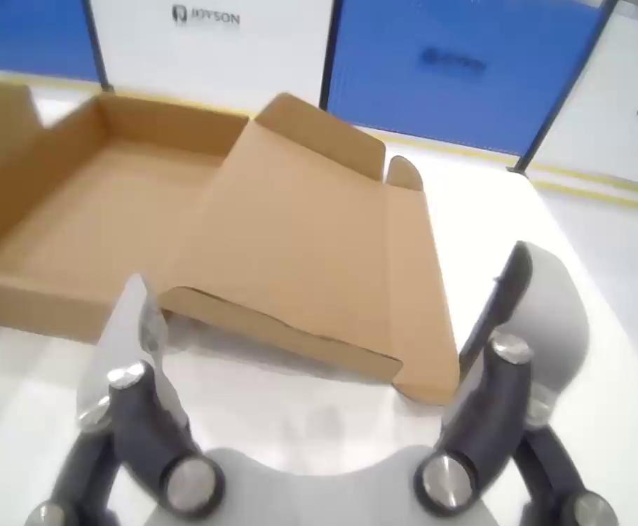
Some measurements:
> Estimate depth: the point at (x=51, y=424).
about 238 millimeters
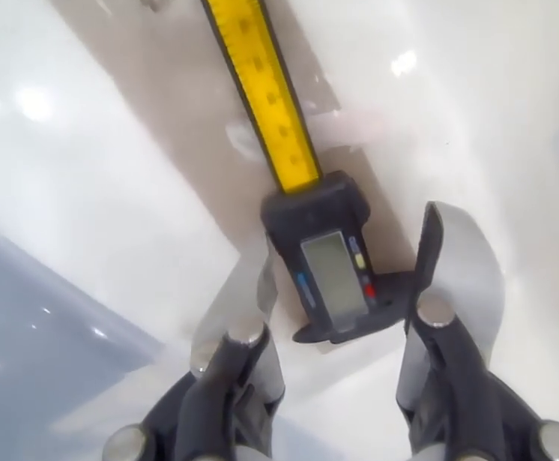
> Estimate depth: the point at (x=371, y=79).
about 116 millimeters
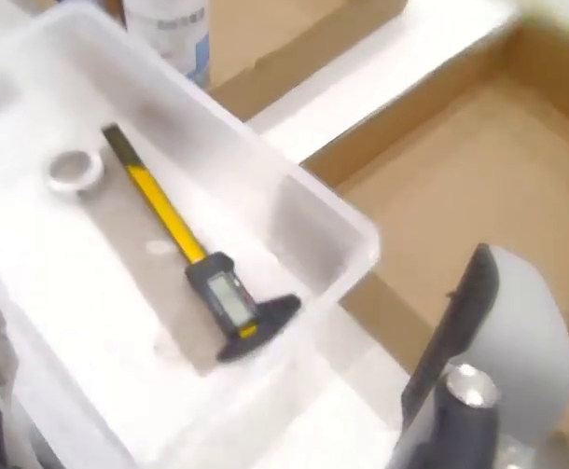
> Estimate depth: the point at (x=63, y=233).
about 339 millimeters
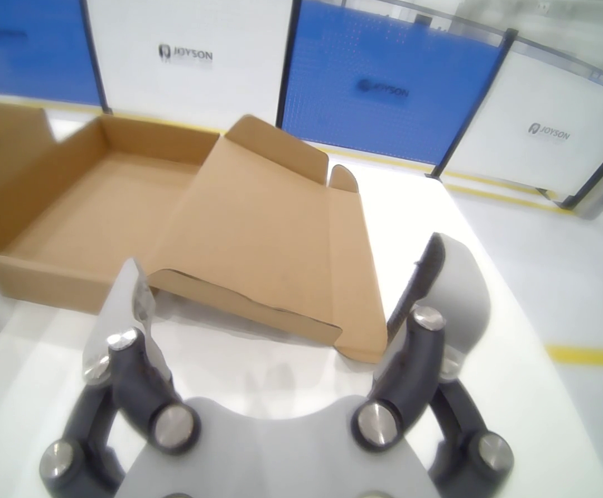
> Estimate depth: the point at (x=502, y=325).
about 366 millimeters
